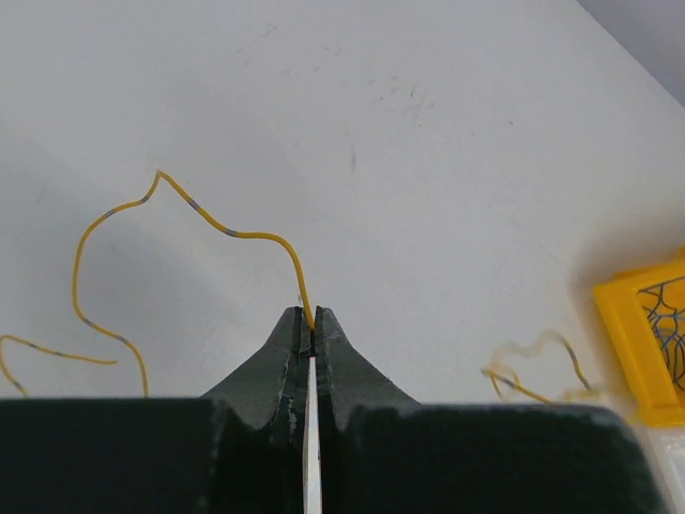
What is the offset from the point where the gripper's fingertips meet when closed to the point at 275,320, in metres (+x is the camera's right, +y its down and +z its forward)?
(-0.037, 0.023, 0.166)

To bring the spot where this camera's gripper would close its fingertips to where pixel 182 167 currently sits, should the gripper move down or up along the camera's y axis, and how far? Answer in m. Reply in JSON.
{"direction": "up", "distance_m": 0.081}

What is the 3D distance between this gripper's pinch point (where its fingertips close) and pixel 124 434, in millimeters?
118

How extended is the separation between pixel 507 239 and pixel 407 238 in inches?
3.67

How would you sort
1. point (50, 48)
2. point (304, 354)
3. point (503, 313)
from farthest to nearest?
point (503, 313), point (50, 48), point (304, 354)

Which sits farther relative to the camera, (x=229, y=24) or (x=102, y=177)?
(x=229, y=24)

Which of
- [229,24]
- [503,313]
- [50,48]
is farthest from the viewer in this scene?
[503,313]

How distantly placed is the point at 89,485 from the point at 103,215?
0.299 metres

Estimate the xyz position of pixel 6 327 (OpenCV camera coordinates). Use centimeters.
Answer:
(-19.8, 4.1, 26.1)

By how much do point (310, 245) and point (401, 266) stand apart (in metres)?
0.072

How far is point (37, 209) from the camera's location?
0.279 meters

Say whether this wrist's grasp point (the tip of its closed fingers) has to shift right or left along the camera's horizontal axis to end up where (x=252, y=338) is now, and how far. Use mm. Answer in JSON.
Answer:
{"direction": "left", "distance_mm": 51}

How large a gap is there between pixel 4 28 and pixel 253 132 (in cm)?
17.4

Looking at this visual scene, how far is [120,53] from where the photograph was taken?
0.316m

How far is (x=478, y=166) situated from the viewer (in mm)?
399

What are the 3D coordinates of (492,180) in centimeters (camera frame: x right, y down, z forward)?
(12.7, -6.5, 40.0)

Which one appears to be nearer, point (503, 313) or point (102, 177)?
point (102, 177)

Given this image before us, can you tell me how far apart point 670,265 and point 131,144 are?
404mm

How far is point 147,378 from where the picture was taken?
0.921ft

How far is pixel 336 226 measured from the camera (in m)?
0.344

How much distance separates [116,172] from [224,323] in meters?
0.122

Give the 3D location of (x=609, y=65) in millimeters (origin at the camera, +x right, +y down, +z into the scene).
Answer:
(268, -192, 479)

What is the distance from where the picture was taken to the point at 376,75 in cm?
38.4

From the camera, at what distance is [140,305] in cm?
28.8

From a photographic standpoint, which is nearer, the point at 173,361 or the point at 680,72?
the point at 173,361

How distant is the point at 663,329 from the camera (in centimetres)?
42.1

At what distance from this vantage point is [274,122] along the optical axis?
34.4 centimetres
